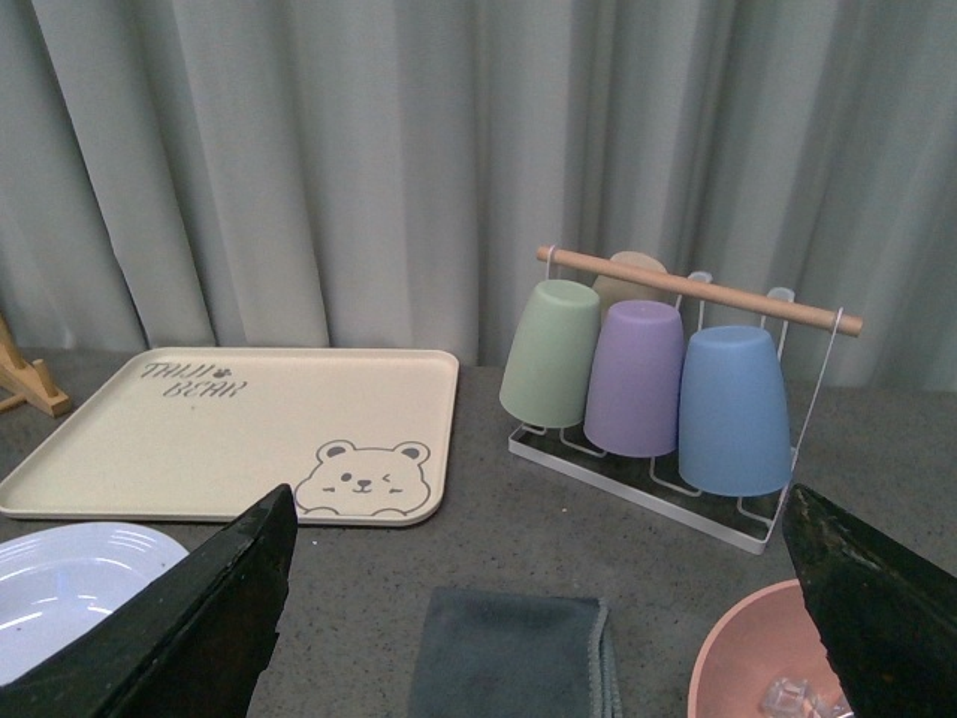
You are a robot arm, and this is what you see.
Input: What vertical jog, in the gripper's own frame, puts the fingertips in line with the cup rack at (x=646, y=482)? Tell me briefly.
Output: Move the gripper 10.4 inches down.
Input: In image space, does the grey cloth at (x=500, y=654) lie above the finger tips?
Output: No.
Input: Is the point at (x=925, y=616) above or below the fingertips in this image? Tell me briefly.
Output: In the image, the point at (x=925, y=616) is below the fingertips.
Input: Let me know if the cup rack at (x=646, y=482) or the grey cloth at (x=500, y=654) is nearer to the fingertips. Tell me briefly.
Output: the grey cloth
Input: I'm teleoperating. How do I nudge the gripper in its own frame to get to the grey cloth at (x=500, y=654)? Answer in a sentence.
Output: You'd move 0.2 inches to the right, 10.5 inches down and 5.9 inches forward.
